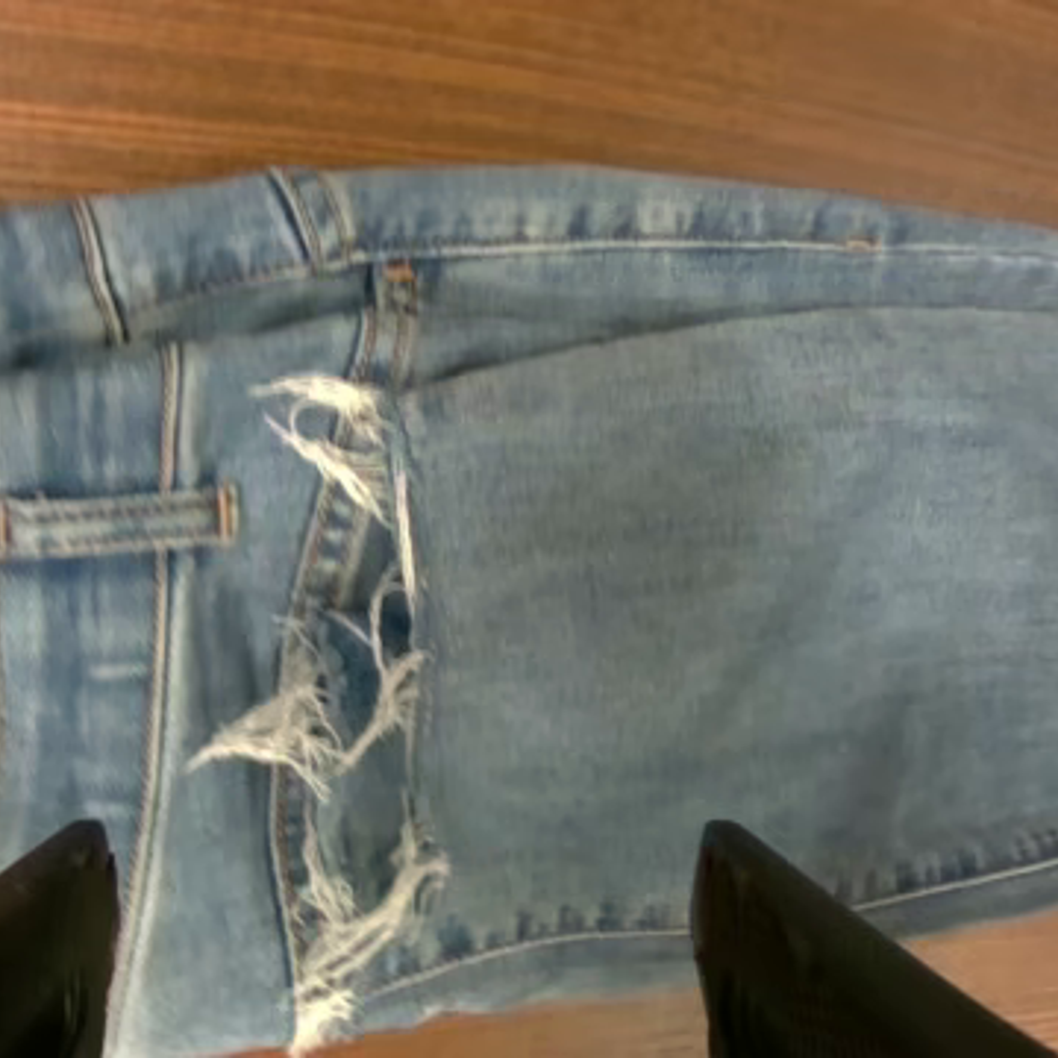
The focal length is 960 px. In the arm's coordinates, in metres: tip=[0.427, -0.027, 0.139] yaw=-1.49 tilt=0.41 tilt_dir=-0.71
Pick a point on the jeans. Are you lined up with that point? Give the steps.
Jeans: pixel (539, 515)
Where the gripper would land: (236, 572)
Gap right in the image ≈ 0.078 m
Gap up in the image ≈ 0.011 m
Image right, in the arm's axes = (cos(yaw), sin(yaw)) = (cos(-1.49), sin(-1.49)) = (0.081, -0.997)
Image up, in the arm's axes = (-sin(yaw), cos(yaw)) = (0.997, 0.081)
Move = gap right · image right + gap up · image up = 0.078 · (0.081, -0.997) + 0.011 · (0.997, 0.081) = (0.017, -0.077) m
Goal = tip + move = (0.427, -0.027) + (0.017, -0.077) = (0.444, -0.104) m
Distance to move = √(0.017² + (-0.077)²) = 0.079 m
Lined up (within 0.02 m)? 0.079 ≥ 0.02, so no
